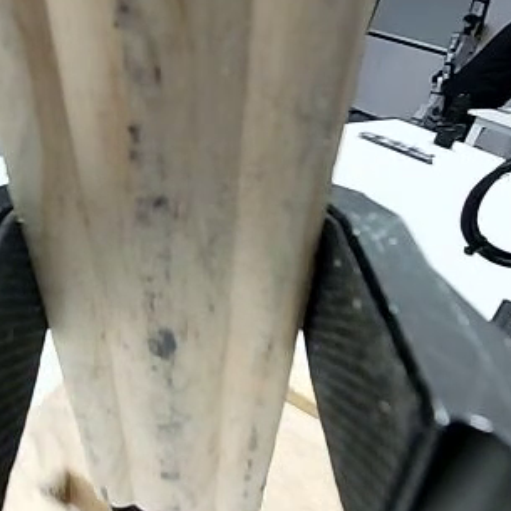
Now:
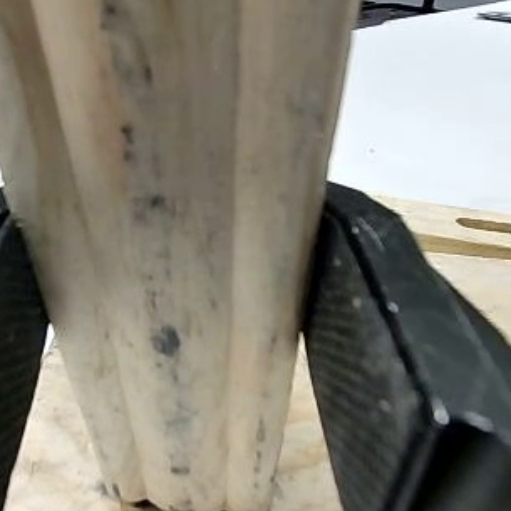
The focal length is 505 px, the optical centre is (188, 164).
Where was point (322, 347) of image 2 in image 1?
on the gripper
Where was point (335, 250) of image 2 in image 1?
on the gripper
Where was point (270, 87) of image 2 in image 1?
moved
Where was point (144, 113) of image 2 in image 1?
moved
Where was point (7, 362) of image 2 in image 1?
on the gripper
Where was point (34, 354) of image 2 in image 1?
on the gripper
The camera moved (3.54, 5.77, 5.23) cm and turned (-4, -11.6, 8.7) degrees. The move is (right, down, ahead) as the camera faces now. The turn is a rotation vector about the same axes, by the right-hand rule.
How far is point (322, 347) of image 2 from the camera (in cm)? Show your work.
Match in image 1: it moves with the camera, so can't triangulate
Estimated depth ≈ 7.2 cm
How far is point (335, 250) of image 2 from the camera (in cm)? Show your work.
Match in image 1: it moves with the camera, so can't triangulate
Estimated depth ≈ 6.9 cm
